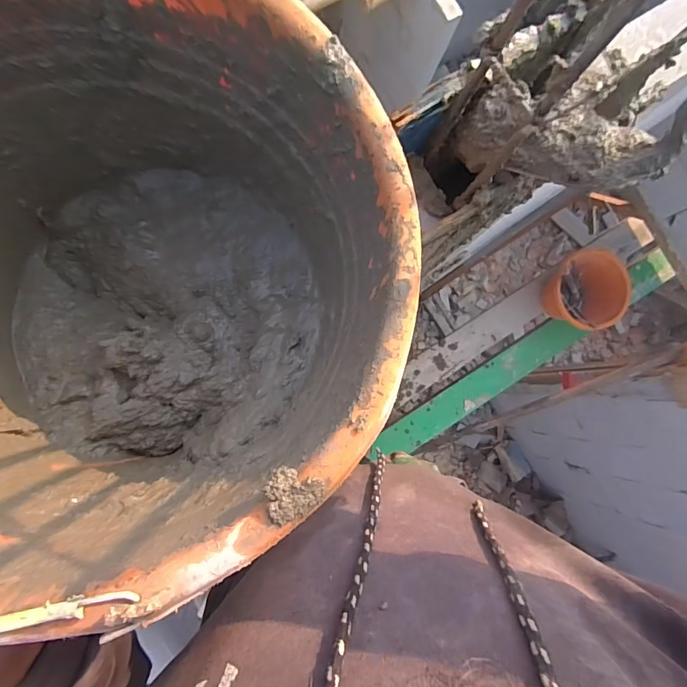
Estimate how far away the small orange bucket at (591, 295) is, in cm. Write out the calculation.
Edges: (540, 291), (632, 291)
Actual size ≈ 31.0 cm
Size in the image = 632 − 540 = 92 px
Focal length ≈ 420 px
Distance = focal length × actual size ÷ size in the image = 420 × 31.0 ÷ 92 = 141.5 cm
